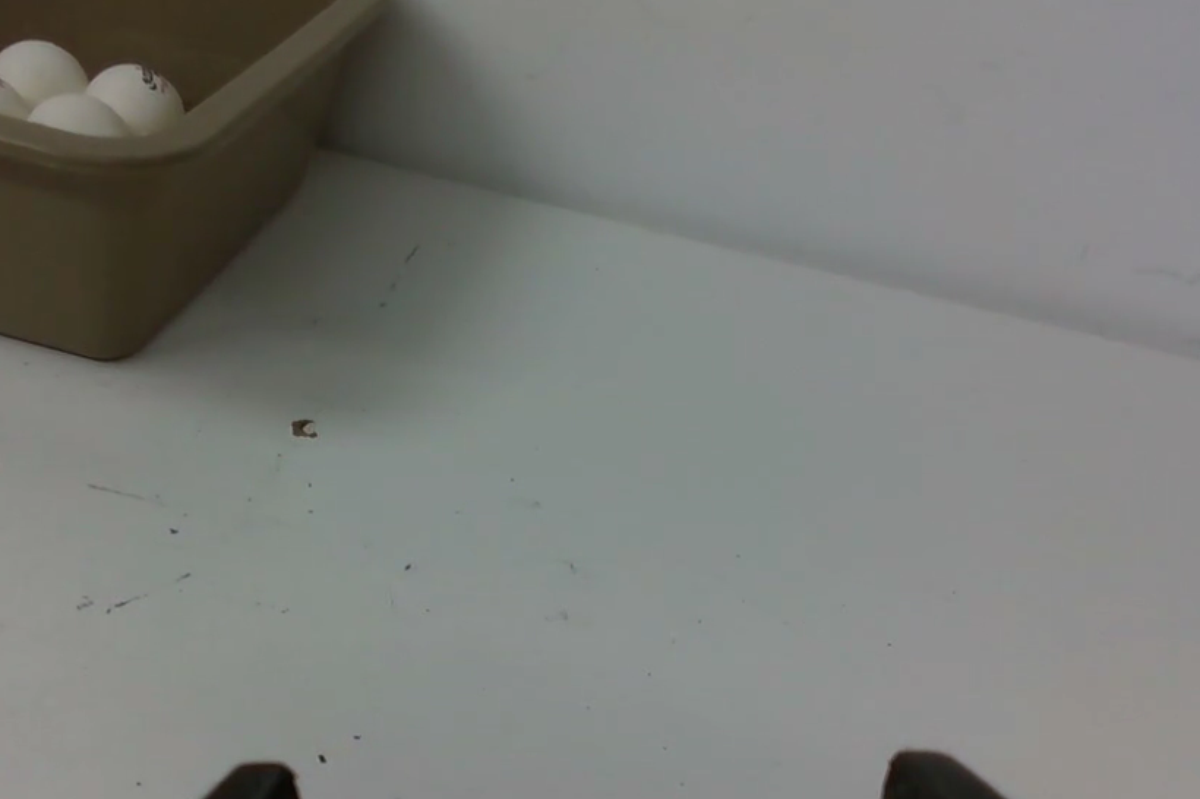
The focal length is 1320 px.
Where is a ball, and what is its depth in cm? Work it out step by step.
Position in the image: (32, 66)
Endpoints: (8, 45), (66, 93)
Size in pixels = √((66 - 8)² + (93 - 45)²) = 75 px
Actual size ≈ 3.2 cm
Depth = focal length × actual size / size in pixels = 1320 × 3.2 / 75 = 56.3 cm
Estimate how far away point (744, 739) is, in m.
0.357
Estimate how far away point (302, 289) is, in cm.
50.6
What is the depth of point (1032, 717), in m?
0.383
